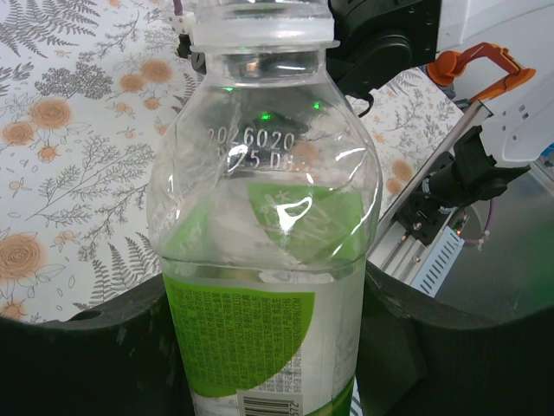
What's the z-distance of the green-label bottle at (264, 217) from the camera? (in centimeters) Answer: About 6.9 cm.
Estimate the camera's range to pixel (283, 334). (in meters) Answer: 0.075 m or so.
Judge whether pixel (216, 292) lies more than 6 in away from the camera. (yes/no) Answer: no
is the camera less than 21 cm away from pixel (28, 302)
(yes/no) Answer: no
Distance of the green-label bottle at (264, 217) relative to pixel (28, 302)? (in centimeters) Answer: Close to 35.3 cm.
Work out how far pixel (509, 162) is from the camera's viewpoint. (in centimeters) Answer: It's 41.1 cm away.
